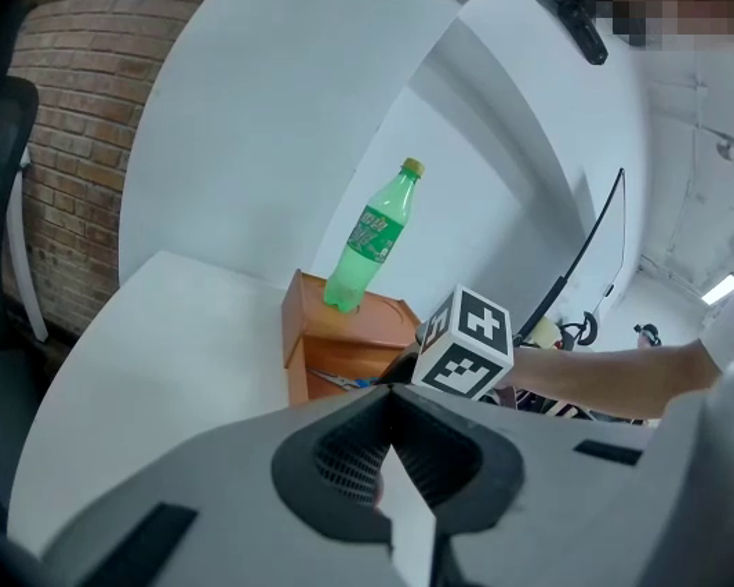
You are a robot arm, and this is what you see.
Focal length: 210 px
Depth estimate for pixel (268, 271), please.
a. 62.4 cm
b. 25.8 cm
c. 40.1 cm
c
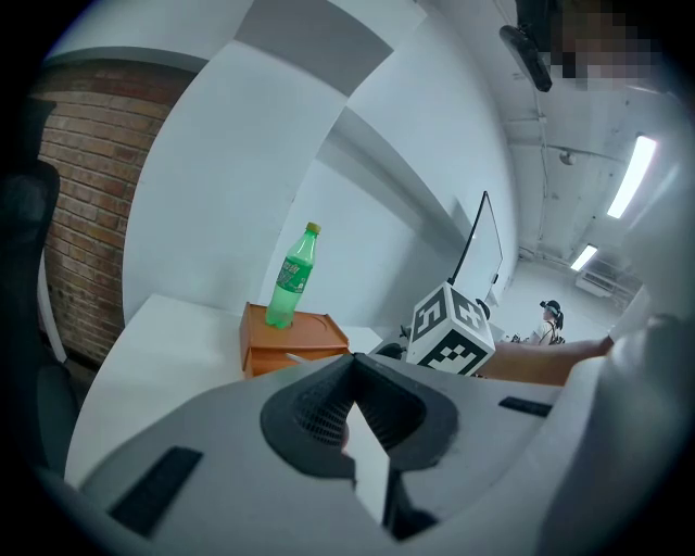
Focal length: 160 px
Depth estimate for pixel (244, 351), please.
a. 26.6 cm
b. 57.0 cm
a
